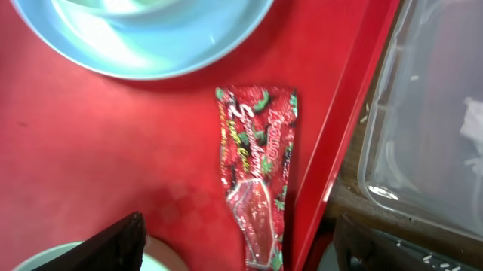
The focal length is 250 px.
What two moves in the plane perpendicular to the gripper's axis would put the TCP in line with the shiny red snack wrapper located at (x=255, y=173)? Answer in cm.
1.1 cm right, then 2.6 cm down

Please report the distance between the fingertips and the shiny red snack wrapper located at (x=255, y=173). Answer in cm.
roughly 7.9 cm

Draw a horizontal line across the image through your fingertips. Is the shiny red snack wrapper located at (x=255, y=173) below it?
no

